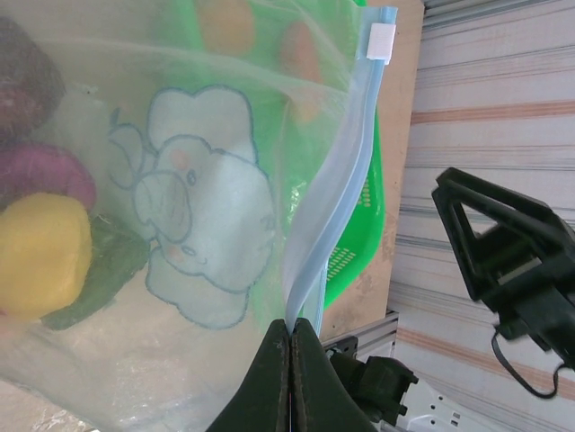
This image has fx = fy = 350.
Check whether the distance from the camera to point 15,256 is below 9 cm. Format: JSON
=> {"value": false}
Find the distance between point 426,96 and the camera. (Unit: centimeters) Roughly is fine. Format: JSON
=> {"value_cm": 83}
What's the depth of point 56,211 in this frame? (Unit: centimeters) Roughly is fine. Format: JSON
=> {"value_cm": 20}
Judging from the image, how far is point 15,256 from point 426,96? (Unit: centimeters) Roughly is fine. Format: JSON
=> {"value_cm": 86}
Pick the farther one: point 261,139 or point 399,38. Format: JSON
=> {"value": "point 399,38"}
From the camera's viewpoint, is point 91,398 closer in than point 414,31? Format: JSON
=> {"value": true}
